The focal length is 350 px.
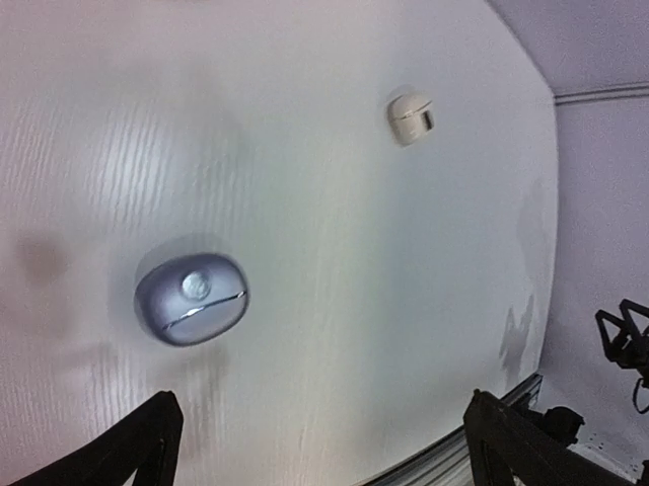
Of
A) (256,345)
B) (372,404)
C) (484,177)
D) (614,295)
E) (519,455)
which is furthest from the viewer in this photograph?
(614,295)

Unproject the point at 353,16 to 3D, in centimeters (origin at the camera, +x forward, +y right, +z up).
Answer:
(26.6, 2.9, 20.0)

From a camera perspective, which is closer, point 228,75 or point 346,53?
point 228,75

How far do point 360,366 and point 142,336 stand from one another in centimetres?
18.7

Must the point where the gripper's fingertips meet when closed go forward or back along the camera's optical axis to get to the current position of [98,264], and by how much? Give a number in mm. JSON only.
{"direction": "forward", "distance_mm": 69}

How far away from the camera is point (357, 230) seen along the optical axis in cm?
27.9

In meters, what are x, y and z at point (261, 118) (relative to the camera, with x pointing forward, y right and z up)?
(0.220, -0.040, 0.080)

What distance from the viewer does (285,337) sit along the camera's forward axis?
240 millimetres

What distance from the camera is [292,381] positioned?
245mm

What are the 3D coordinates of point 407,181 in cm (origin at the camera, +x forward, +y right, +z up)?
(31.5, 8.0, 5.3)

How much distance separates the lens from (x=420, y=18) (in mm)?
329

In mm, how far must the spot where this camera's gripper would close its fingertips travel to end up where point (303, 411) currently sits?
183

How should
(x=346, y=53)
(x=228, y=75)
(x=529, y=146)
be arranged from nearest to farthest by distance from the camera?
(x=228, y=75)
(x=346, y=53)
(x=529, y=146)

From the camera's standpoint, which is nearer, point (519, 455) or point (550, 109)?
point (519, 455)

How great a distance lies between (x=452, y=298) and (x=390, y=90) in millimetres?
241

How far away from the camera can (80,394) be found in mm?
153

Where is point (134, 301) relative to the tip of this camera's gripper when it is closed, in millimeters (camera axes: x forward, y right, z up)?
(82, -107, 17)

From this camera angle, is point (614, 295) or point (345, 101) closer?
point (345, 101)

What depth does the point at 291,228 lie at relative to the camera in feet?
0.786

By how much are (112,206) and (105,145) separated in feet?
0.112

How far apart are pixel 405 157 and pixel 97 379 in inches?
11.90

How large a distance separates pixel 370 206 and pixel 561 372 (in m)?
0.773

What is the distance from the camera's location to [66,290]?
0.150 meters

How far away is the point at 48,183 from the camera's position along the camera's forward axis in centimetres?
14.1

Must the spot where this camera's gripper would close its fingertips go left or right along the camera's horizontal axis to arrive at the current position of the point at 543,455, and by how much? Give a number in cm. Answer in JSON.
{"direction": "right", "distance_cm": 4.9}

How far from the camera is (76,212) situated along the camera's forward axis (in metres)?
0.153

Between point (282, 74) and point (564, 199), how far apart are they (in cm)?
81.3
